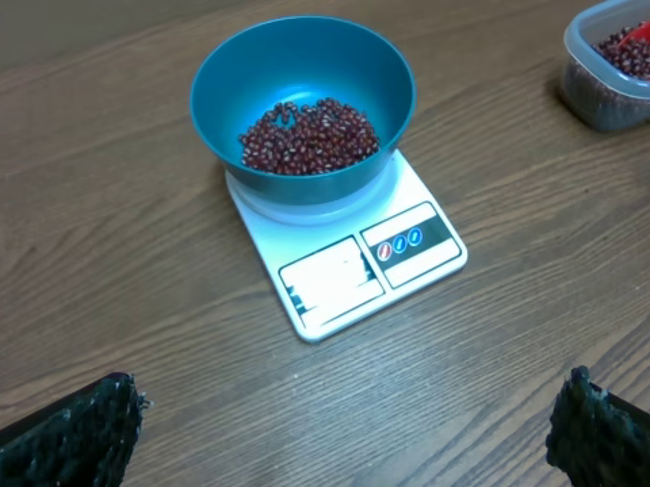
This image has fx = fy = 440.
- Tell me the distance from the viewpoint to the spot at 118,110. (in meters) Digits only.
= 0.477
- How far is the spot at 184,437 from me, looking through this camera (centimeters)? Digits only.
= 31.6
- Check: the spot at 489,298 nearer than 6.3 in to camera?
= no
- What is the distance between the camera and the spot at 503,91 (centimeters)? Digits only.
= 46.1
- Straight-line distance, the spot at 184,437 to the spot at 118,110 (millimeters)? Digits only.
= 342
